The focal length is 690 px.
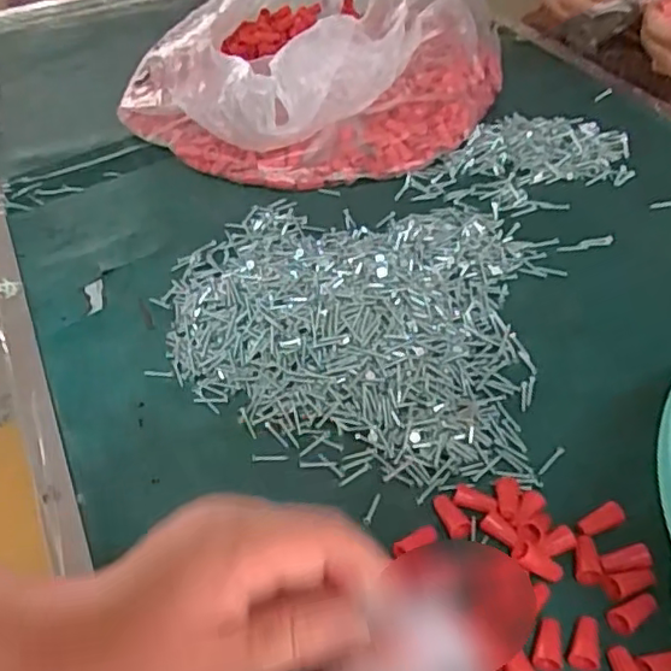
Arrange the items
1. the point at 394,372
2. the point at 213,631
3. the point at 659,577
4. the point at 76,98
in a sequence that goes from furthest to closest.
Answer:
the point at 76,98, the point at 394,372, the point at 659,577, the point at 213,631

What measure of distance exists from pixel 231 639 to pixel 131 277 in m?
0.352

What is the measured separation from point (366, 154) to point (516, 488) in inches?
12.81

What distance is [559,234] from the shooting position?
546 mm

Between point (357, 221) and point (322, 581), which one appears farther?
point (357, 221)

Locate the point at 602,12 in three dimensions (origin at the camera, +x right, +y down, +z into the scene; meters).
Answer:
(0.219, -0.270, 0.638)

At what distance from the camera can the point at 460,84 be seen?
0.661 m

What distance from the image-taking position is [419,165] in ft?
1.997

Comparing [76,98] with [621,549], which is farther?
[76,98]

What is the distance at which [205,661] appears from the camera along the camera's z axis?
0.706 feet

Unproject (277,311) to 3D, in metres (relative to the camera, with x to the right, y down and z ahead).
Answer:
(-0.038, -0.015, 0.443)

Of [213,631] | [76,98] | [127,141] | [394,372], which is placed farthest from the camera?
[76,98]

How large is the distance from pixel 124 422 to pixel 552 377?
0.263 m

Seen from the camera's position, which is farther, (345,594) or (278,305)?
(278,305)

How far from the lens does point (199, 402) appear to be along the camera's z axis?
1.398 feet

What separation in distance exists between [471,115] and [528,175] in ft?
0.282

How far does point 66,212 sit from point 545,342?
400 mm

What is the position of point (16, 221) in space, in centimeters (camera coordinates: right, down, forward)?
(-27.7, -9.9, 57.5)

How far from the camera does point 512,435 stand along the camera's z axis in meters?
0.409

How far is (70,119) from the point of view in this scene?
2.288 feet

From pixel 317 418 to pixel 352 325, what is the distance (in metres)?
0.063

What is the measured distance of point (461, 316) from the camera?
47.3cm

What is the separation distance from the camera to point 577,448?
405 mm
